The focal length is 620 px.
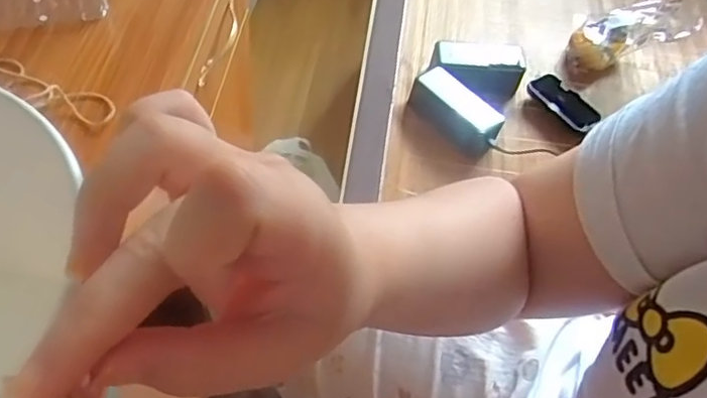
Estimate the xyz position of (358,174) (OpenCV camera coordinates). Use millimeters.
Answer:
(7, -37, 927)

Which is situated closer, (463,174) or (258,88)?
(463,174)

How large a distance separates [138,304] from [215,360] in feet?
0.106

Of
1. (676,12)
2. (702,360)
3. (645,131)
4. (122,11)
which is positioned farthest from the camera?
(676,12)

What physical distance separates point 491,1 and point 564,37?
0.422ft

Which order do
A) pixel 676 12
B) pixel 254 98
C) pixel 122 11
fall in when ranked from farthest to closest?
pixel 254 98
pixel 676 12
pixel 122 11

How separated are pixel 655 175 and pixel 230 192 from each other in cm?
24.3

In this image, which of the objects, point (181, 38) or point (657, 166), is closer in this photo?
point (657, 166)

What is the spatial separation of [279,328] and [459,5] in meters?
0.903

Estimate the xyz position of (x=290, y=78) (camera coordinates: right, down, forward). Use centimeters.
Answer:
(-16.1, -31.0, 157.0)

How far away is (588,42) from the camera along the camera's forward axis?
91.9 cm

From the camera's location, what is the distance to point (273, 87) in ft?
5.126

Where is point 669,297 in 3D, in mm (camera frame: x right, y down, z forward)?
(152, 47, 310)

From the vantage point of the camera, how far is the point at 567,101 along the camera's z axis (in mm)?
894

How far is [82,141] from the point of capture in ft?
1.249

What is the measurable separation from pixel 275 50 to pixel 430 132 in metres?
0.791

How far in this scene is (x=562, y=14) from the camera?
99.1 cm

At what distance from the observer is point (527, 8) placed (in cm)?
100.3

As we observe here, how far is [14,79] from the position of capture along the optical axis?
395 millimetres

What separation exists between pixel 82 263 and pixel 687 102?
0.282 meters

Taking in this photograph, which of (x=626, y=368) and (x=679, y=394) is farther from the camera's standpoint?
(x=626, y=368)

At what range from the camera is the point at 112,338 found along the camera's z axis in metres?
0.162

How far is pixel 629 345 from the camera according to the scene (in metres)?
0.335
